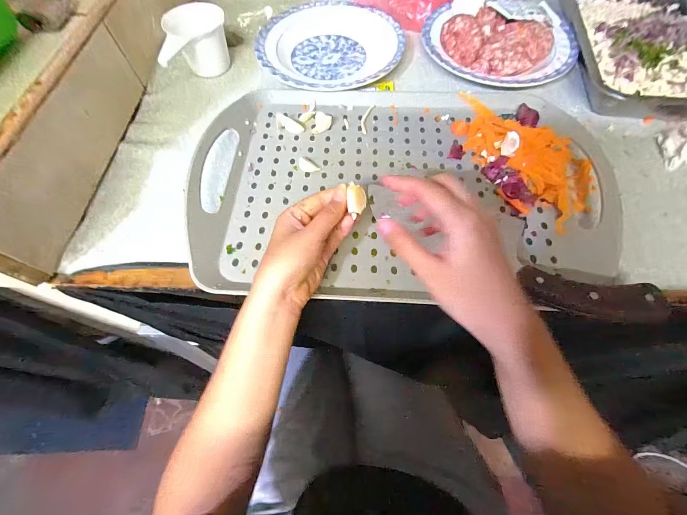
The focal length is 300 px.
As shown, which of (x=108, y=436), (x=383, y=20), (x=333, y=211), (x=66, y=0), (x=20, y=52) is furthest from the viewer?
(x=108, y=436)

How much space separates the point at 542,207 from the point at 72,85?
0.530 metres

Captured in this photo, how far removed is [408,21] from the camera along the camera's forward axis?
0.490 metres

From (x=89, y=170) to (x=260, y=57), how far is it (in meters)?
0.270

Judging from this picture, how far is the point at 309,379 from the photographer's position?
1.507 ft

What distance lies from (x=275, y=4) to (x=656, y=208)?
66.4cm

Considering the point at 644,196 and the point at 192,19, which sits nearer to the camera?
the point at 644,196

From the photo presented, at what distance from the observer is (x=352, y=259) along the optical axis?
0.323m

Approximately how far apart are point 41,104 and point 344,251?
1.079ft

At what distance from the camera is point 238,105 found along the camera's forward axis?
399 mm

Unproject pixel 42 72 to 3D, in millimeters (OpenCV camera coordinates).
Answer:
(-303, -187, 304)

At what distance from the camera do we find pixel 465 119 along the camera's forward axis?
0.407m

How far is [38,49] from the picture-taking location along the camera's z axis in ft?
1.052

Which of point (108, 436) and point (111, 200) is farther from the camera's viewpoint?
point (108, 436)

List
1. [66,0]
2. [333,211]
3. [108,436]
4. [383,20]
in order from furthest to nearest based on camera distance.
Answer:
[108,436] → [383,20] → [66,0] → [333,211]

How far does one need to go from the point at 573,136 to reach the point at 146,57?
0.579 metres

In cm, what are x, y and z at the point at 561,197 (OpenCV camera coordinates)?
(24.3, -6.7, 33.6)

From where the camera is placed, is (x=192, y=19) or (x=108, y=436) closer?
(x=192, y=19)

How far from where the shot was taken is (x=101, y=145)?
1.186 ft

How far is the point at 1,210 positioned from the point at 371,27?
525mm

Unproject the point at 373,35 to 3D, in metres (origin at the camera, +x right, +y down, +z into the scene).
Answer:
(0.048, -0.356, 0.483)

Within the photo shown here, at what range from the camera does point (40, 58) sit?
0.314 metres

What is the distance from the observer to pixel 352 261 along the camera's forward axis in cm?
32.2
